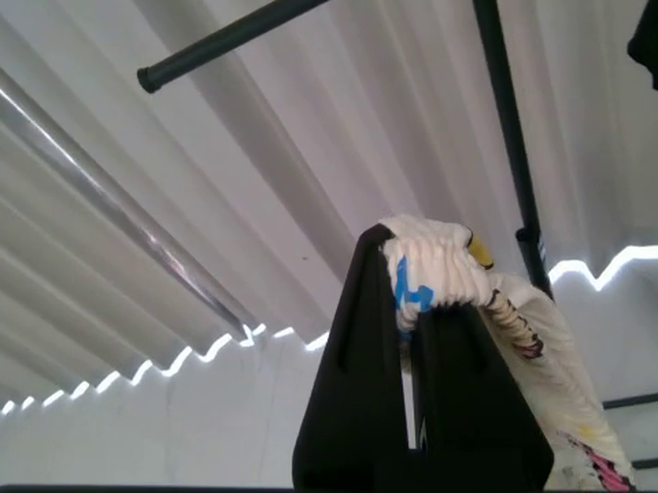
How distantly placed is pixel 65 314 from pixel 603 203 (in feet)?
5.989

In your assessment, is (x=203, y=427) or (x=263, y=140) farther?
(x=203, y=427)

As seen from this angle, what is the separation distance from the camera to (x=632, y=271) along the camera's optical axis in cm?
120.3

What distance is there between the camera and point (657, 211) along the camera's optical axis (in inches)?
46.46

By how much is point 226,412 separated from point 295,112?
3.384 feet

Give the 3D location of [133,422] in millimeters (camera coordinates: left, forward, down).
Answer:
(730, 1697, 663)

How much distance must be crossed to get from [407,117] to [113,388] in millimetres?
1597

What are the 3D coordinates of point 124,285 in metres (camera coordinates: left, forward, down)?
(0.699, 1.560, 0.135)

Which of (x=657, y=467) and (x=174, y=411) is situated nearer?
(x=657, y=467)

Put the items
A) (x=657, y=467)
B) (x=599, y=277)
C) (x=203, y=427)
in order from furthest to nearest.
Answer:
1. (x=203, y=427)
2. (x=599, y=277)
3. (x=657, y=467)

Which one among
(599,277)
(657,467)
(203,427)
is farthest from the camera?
(203,427)

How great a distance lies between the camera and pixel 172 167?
1257 mm

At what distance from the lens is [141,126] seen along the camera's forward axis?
117.6cm

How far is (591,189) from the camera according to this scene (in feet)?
3.781

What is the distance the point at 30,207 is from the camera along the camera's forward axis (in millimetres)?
1342

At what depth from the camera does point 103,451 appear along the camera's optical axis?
1.667 metres

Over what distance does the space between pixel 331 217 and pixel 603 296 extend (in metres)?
0.829

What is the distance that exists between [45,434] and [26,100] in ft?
4.611

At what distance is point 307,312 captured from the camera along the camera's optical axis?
1.672 metres

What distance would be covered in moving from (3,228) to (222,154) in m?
0.747

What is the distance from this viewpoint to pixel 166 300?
1.613 metres

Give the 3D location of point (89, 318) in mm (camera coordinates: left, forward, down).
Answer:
(876, 1675, 266)
